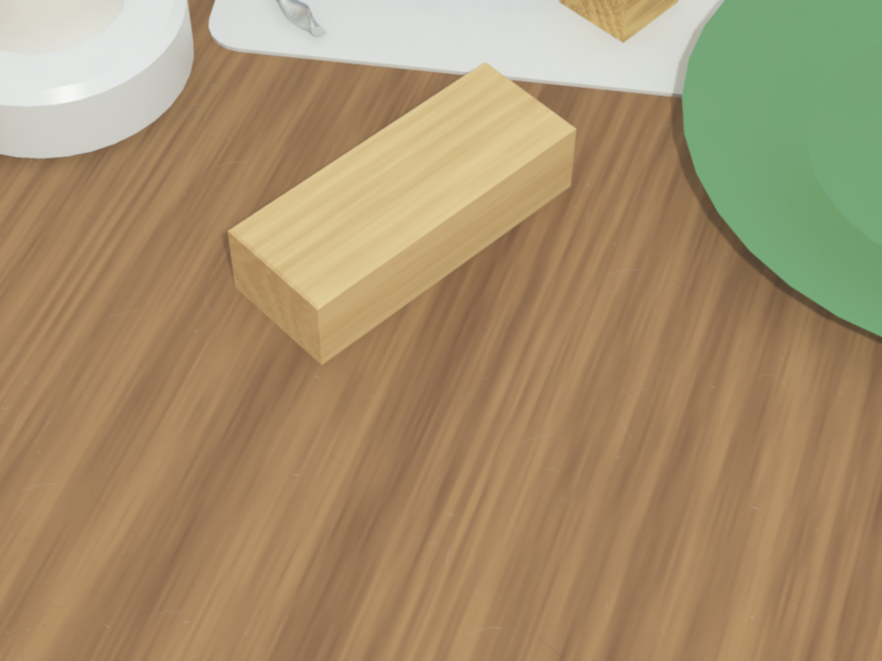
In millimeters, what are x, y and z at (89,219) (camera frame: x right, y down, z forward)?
(-128, -40, 641)

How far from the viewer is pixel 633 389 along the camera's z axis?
1.957 ft

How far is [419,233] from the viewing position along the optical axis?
1.955ft

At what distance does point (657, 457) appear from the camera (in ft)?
1.902

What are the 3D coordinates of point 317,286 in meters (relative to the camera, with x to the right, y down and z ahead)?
(-0.041, -0.015, 0.582)

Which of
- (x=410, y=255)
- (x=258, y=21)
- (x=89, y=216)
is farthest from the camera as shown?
(x=258, y=21)

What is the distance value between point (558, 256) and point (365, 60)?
12.2 cm

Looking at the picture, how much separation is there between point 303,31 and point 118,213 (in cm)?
11.4

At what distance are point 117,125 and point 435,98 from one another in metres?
0.119

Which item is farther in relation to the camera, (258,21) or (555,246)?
(258,21)

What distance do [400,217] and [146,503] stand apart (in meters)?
0.128

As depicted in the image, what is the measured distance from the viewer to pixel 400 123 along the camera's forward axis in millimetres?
627

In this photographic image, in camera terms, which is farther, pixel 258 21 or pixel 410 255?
pixel 258 21

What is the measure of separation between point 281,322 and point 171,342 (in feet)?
0.127

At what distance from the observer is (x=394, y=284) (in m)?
0.603

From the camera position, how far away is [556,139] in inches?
24.56

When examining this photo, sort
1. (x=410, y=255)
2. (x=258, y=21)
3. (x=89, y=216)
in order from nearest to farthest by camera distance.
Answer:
(x=410, y=255)
(x=89, y=216)
(x=258, y=21)

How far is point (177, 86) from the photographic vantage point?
2.202 feet

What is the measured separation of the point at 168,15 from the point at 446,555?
0.777 feet

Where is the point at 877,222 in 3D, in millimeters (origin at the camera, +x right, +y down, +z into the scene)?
(157, -39, 636)

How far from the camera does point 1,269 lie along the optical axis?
2.056 feet

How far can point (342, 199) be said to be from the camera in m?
0.605

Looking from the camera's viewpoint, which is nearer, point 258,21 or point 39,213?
point 39,213
